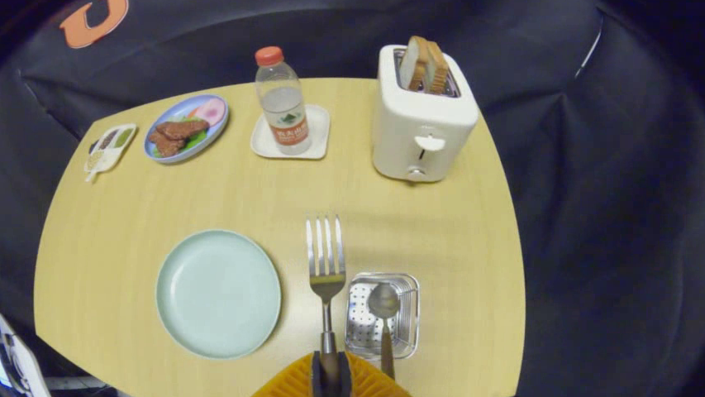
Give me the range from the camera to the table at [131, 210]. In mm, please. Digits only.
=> 385
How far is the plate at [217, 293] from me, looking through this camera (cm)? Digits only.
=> 31.9
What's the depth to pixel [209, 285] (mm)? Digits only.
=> 323
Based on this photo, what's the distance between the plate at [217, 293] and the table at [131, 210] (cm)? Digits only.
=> 28.2
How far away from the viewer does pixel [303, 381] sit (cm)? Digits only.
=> 8.6
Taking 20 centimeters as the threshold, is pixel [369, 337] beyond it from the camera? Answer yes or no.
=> yes
